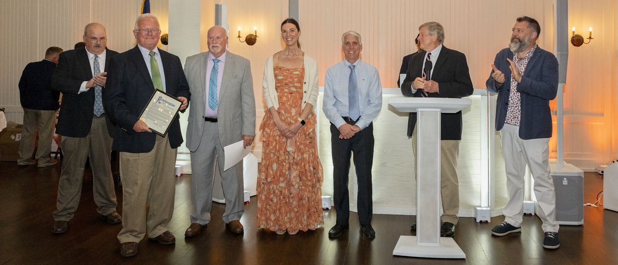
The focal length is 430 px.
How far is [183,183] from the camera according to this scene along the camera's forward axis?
5594 millimetres

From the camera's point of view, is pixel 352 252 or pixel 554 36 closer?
pixel 352 252

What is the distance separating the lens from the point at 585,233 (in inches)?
138

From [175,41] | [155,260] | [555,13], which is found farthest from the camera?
[175,41]

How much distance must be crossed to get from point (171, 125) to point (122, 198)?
6.87 ft

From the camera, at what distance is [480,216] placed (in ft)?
12.5

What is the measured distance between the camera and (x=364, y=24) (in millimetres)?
7348

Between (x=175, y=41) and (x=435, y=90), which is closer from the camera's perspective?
(x=435, y=90)

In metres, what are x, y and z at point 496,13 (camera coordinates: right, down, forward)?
(3.08, -1.95, 7.01)

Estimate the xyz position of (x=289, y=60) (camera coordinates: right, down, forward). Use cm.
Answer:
(-15, -57, 342)

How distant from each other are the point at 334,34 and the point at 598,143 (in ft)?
15.3

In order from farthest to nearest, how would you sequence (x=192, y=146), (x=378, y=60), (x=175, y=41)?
(x=378, y=60) > (x=175, y=41) > (x=192, y=146)

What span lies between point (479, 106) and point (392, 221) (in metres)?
1.35

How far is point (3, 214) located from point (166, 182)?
6.66 ft

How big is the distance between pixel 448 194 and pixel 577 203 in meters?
1.20

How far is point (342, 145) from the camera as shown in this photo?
3.35 meters

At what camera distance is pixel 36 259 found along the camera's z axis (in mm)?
2824

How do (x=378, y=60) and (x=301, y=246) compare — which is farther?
(x=378, y=60)

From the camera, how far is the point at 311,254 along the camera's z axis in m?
2.95

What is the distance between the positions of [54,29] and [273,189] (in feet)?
25.3

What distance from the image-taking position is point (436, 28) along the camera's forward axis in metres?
3.30

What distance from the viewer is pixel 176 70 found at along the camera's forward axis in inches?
125

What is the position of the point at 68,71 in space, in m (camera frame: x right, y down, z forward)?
(-1.99, -0.50, 3.53)
